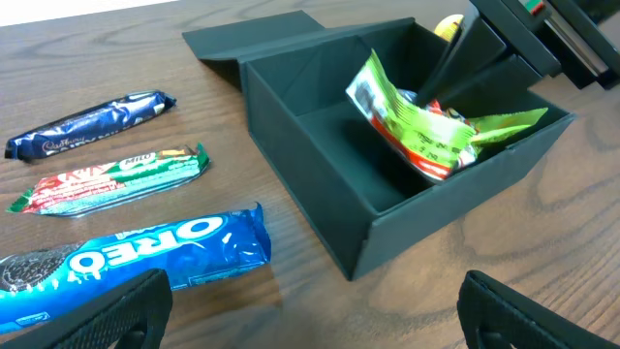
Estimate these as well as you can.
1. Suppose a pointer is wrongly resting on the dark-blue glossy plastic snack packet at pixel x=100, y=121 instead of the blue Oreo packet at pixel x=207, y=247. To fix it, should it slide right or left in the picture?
right
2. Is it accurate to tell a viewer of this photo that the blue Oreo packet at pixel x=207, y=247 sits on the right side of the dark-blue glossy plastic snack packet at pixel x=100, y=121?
yes
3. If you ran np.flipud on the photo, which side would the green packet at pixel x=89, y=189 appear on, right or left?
left
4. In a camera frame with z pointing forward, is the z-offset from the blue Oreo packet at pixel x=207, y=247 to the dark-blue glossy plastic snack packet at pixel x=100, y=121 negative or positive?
positive
